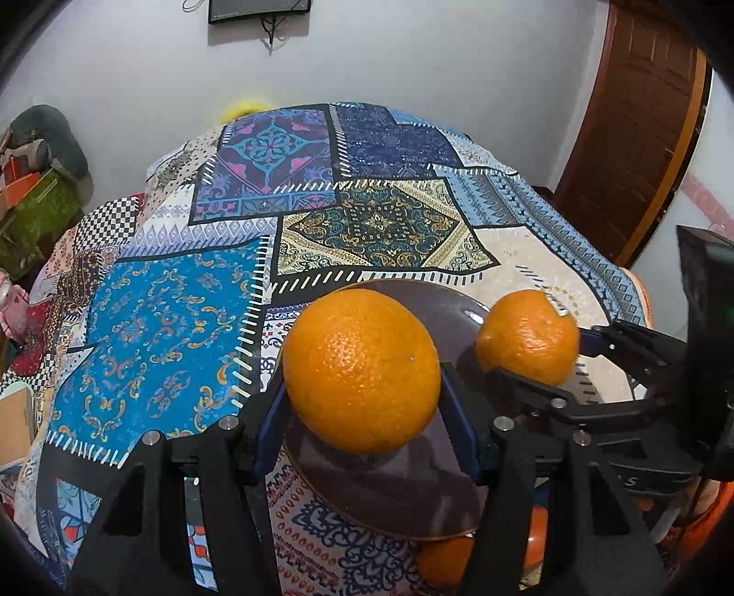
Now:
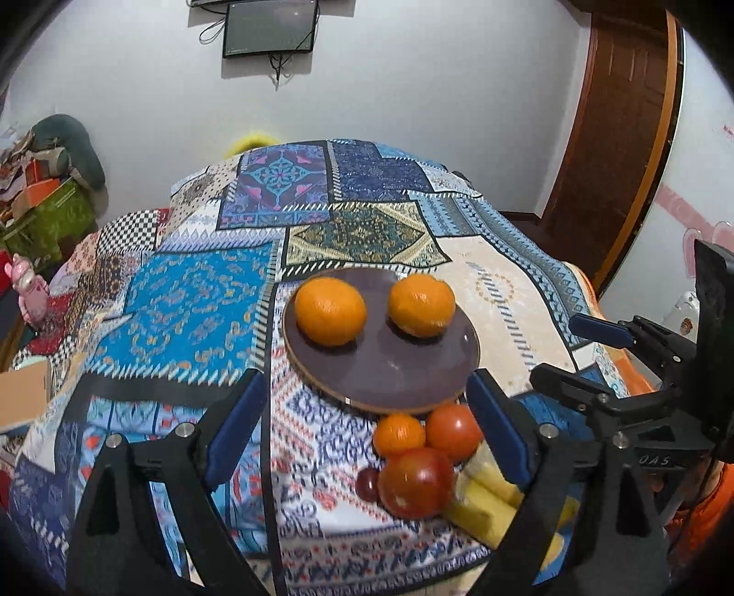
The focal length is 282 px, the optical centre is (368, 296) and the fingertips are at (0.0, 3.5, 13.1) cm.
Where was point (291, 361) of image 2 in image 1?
[290, 459]
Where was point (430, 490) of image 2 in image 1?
out of view
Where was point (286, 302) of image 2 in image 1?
[278, 348]
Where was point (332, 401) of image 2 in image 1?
[356, 523]
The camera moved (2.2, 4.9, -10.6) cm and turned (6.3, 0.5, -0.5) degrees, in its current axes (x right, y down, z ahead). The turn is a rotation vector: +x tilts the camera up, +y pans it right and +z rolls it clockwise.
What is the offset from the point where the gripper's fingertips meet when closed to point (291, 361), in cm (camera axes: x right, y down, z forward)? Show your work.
In image 1: (290, 459)
Lens distortion: too large to triangulate
Depth ≈ 24.0 cm
Right of the camera ≈ -6.8 cm
Down from the camera ≈ 5.8 cm
Offset = (right, down, depth) − fingertips = (-6.8, 5.8, 24.0) − (0.0, 3.5, 13.1) = (-6.8, 2.3, 10.9) cm
Between the fingers? no
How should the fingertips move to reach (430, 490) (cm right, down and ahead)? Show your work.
In image 1: out of view, so can't triangulate
Depth ≈ 12.9 cm
Right of the camera ≈ 3.5 cm
Down from the camera ≈ 11.0 cm
Offset = (right, down, depth) − fingertips = (3.5, 11.0, 12.9) − (0.0, 3.5, 13.1) = (3.5, 7.5, -0.2) cm
Between the fingers? no
